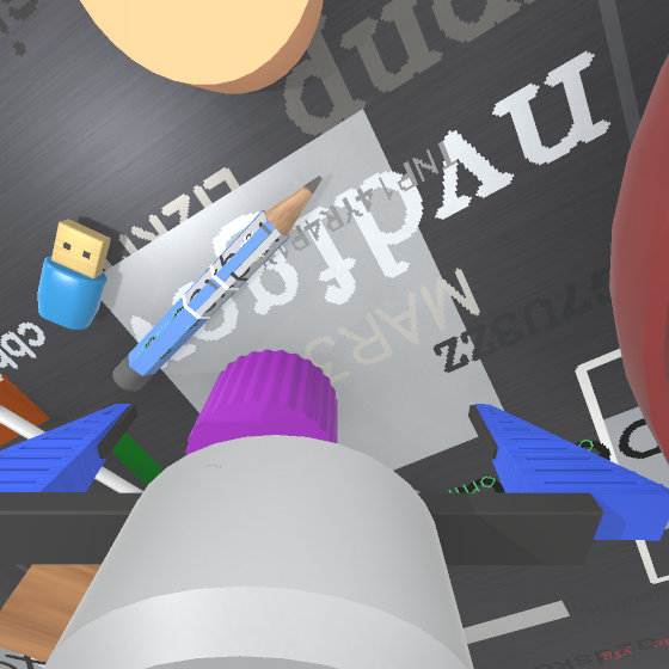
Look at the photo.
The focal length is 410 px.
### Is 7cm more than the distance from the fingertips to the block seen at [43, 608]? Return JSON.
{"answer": false}

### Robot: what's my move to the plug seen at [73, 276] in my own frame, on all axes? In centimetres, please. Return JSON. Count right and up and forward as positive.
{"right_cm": -6.2, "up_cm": 4.4, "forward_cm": 0.0}

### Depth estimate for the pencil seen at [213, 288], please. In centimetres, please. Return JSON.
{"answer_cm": 11.6}

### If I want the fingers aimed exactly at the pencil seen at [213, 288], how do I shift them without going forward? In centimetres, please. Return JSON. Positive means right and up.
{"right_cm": -2.4, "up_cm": 4.0}

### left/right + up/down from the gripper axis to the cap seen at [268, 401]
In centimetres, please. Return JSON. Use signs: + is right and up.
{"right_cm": -0.8, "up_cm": 1.4}

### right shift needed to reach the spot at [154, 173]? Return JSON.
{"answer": false}

